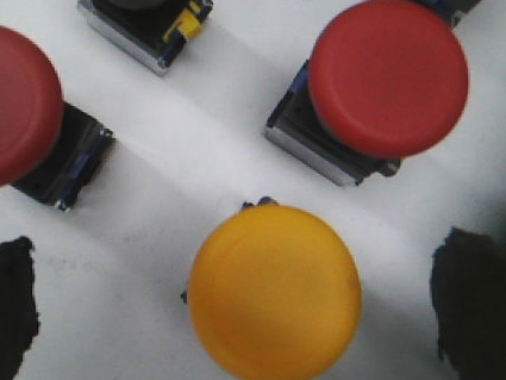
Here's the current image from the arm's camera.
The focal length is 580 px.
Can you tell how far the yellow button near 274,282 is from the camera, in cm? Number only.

12.8

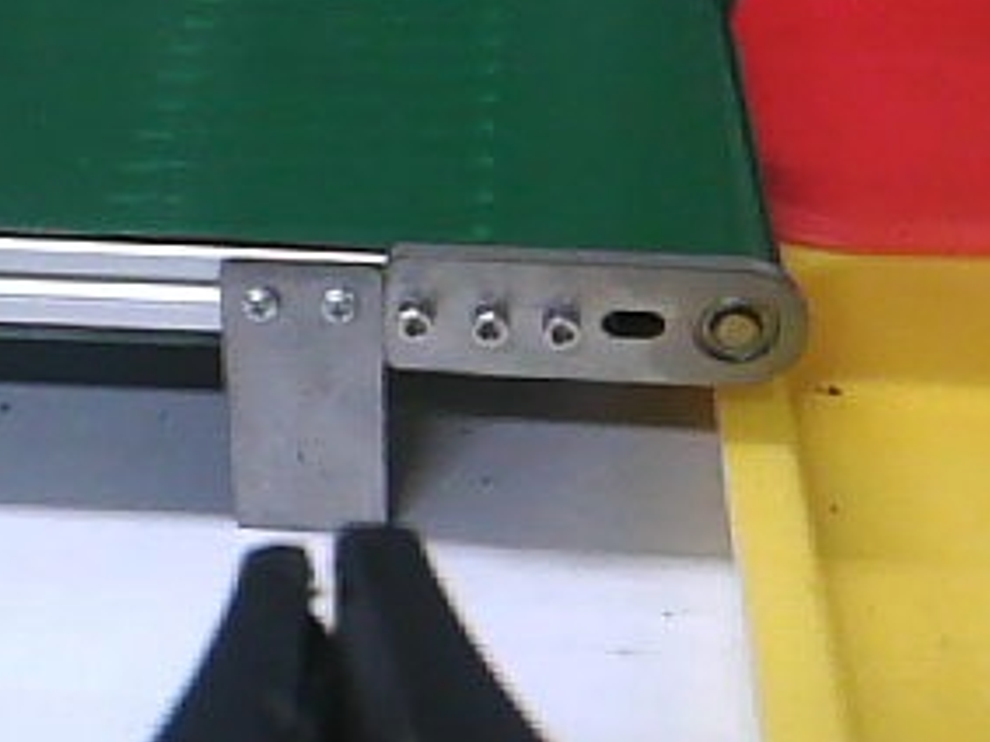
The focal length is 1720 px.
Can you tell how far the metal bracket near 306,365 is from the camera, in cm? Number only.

35.0

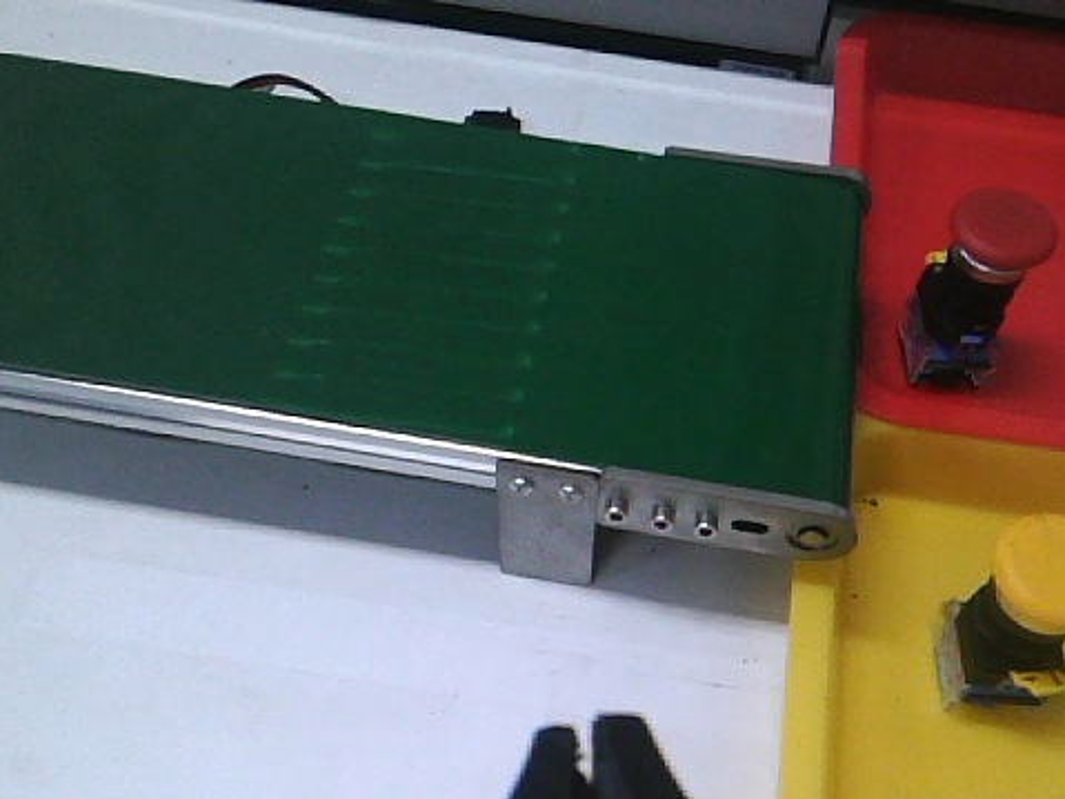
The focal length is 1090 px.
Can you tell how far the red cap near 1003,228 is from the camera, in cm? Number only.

39.1

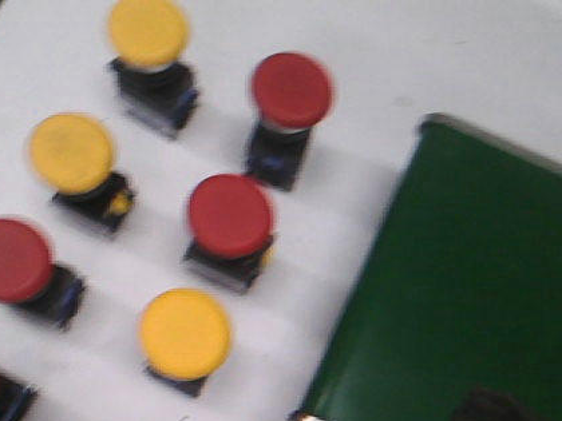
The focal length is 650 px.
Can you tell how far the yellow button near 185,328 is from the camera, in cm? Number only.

26.2

